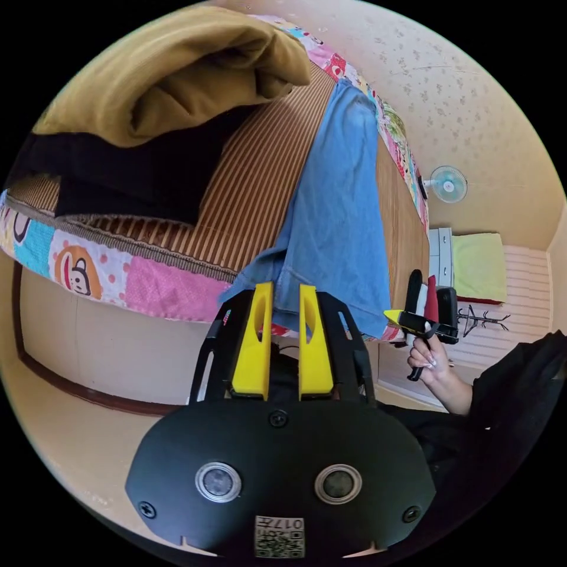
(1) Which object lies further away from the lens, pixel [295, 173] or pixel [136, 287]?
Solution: pixel [295, 173]
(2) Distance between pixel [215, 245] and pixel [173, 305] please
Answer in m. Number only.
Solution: 0.091
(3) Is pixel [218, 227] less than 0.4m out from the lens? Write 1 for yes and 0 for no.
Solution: 1
